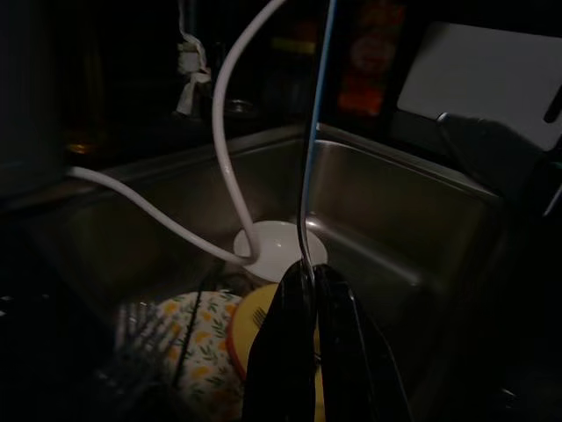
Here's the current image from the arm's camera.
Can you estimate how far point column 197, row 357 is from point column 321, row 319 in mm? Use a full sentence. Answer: The 3D distance between point column 321, row 319 and point column 197, row 357 comes to 364 mm.
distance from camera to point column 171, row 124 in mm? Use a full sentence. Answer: From the viewpoint of this photo, point column 171, row 124 is 475 mm away.
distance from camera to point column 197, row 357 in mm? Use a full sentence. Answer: The distance from the camera to point column 197, row 357 is 405 mm.
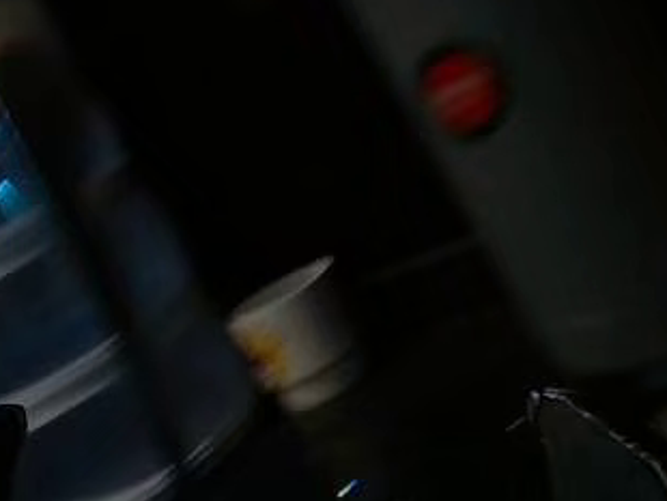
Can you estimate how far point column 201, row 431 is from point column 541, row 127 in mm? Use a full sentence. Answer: The 3D distance between point column 541, row 127 and point column 201, row 431 comes to 333 mm.
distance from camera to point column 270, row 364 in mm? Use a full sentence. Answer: From the viewpoint of this photo, point column 270, row 364 is 606 mm away.
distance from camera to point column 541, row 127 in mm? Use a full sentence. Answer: The distance from the camera to point column 541, row 127 is 395 mm.
